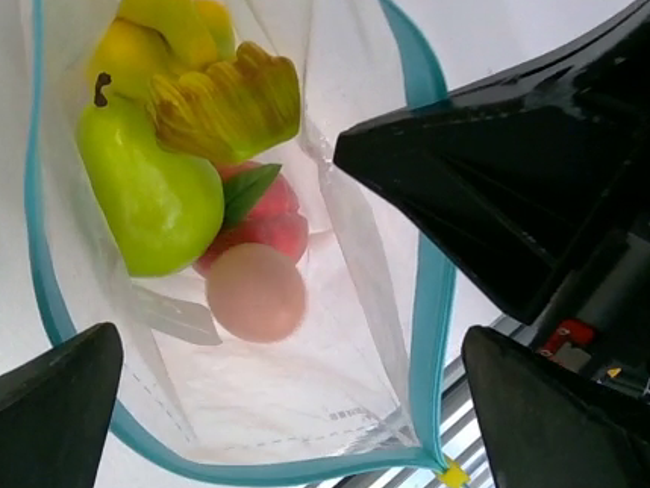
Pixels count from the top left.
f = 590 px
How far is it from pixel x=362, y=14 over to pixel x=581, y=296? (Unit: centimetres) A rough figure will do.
about 34 centimeters

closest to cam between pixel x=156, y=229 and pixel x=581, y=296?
pixel x=581, y=296

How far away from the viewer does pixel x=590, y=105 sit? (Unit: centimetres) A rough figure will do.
about 12 centimeters

